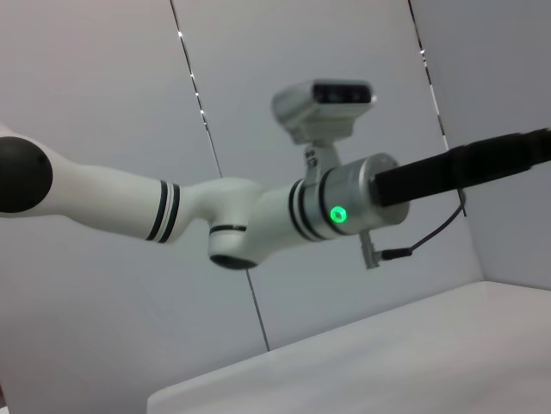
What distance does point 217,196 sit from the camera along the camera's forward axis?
0.51 m

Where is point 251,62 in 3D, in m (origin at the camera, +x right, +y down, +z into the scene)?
(-0.049, -0.241, 0.867)

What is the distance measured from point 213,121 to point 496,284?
1.788 feet

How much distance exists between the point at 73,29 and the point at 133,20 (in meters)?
0.09

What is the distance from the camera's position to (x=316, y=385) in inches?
25.50

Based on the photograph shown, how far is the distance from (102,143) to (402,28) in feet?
1.80

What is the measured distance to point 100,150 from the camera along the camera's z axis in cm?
80.9

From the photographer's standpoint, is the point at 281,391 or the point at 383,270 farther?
the point at 383,270

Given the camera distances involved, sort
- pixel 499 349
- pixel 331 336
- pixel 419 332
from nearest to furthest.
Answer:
1. pixel 499 349
2. pixel 419 332
3. pixel 331 336

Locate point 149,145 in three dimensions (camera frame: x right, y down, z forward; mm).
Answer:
(-209, -100, 826)

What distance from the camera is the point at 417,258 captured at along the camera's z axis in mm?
919

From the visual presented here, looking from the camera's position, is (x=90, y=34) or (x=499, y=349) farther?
(x=90, y=34)

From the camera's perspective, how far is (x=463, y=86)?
846 mm

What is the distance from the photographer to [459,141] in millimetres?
900

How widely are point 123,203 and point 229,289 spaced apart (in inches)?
15.82

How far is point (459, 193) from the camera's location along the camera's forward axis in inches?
36.97

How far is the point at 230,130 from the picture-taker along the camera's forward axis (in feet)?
2.81

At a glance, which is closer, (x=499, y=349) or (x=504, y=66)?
(x=499, y=349)

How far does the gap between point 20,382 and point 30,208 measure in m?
0.46

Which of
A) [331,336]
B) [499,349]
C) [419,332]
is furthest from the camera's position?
[331,336]

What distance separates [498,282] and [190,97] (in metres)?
0.60

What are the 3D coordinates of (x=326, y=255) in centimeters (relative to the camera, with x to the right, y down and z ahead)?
(7.7, 8.0, 88.4)

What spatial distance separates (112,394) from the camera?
0.81 metres
